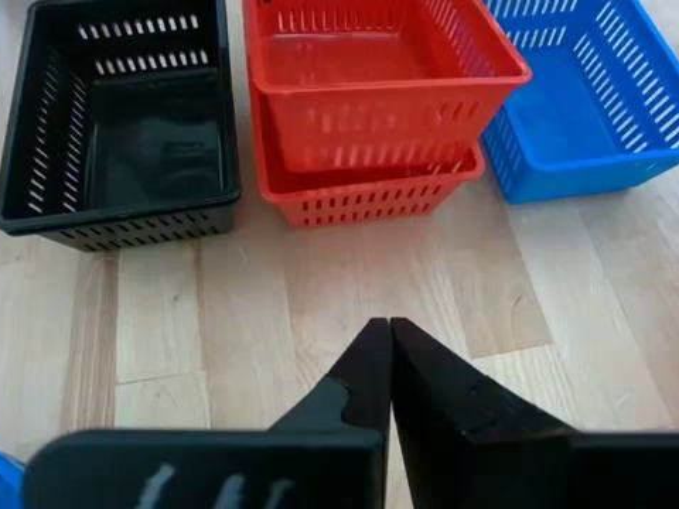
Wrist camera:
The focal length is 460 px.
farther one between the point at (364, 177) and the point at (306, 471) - The point at (364, 177).
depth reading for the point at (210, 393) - 23.4cm.
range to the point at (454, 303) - 25.5cm.
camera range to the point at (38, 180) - 23.6cm.
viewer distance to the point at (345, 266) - 26.3cm.
